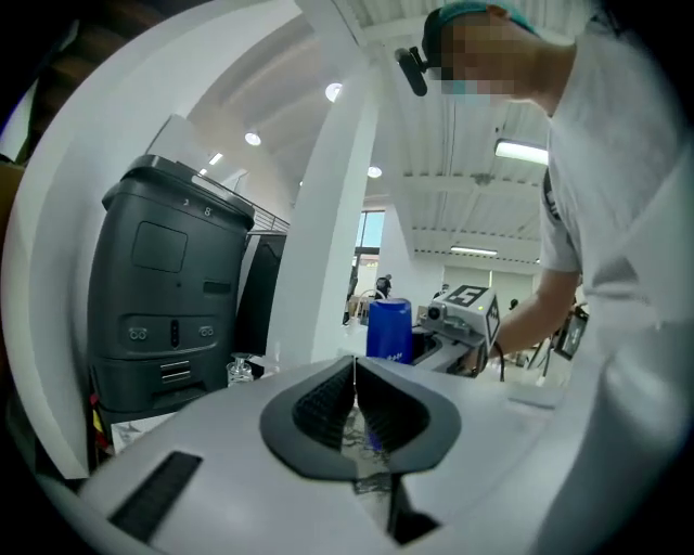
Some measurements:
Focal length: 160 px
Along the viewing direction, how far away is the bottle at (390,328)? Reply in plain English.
The bottle at (390,328) lies at roughly 0.140 meters from the camera.

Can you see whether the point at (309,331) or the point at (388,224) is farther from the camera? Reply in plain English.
Comparing how far the point at (309,331) and the point at (388,224) are from the camera, the farther is the point at (388,224).

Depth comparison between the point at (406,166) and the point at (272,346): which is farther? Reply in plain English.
Of the point at (406,166) and the point at (272,346), the camera is farther from the point at (406,166).

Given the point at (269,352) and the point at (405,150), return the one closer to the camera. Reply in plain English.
In this photo, of the point at (269,352) and the point at (405,150), the one closer to the camera is the point at (269,352).

